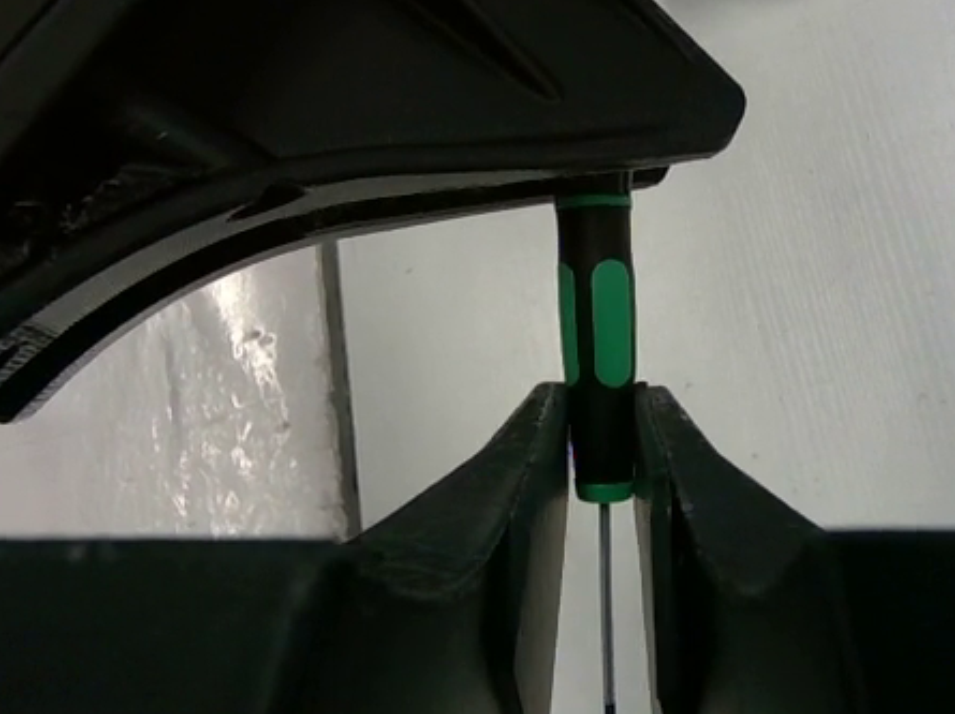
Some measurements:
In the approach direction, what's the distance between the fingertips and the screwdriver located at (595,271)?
0.009 m.
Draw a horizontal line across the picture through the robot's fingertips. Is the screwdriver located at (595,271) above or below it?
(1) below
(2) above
2
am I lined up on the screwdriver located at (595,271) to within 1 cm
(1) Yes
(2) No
2
